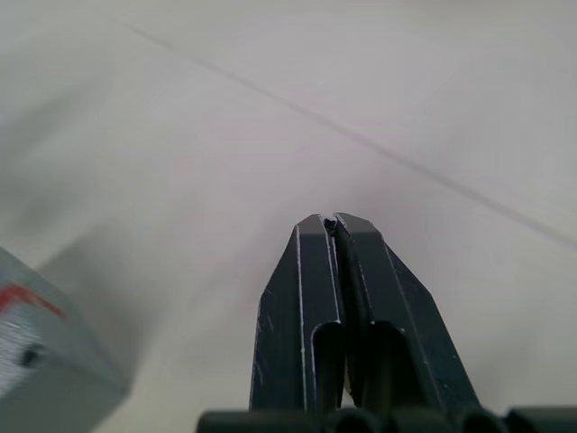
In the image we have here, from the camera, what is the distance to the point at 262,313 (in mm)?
62

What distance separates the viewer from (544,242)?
18.4cm

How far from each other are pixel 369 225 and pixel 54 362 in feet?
0.341

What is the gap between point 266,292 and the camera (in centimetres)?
6.6

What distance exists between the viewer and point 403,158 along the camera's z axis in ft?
0.765

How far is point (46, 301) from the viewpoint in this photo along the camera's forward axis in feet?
0.476

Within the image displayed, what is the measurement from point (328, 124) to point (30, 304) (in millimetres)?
209

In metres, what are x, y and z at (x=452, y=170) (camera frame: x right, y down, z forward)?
(0.101, -0.027, 0.222)

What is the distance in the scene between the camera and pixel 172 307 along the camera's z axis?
18.2 centimetres

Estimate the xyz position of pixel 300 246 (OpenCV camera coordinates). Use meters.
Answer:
(0.002, 0.007, 0.074)

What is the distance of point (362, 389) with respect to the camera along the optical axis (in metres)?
0.065

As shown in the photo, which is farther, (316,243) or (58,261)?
(58,261)

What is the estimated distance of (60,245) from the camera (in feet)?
0.708

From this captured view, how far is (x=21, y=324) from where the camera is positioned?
0.365ft

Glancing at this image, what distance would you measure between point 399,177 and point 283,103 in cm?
11.7

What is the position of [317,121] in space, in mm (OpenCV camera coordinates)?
(20, -70, 266)

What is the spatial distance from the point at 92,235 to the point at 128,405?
0.356ft

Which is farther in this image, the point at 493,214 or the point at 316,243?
the point at 493,214

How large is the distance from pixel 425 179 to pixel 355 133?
0.204 ft
